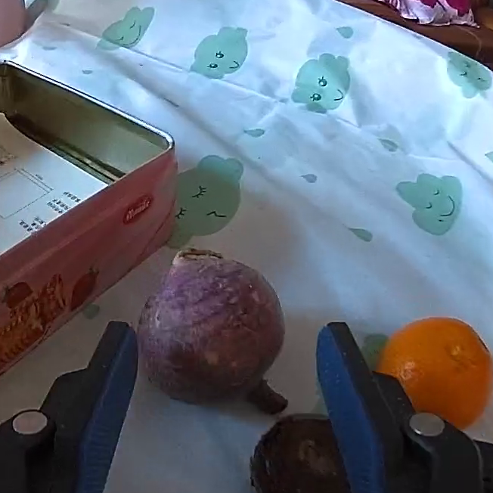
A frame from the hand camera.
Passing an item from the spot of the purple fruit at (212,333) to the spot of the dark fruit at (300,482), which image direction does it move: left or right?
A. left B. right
B
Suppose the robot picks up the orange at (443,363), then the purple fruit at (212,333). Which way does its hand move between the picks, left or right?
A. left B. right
A
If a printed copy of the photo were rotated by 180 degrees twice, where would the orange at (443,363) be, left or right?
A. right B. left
A
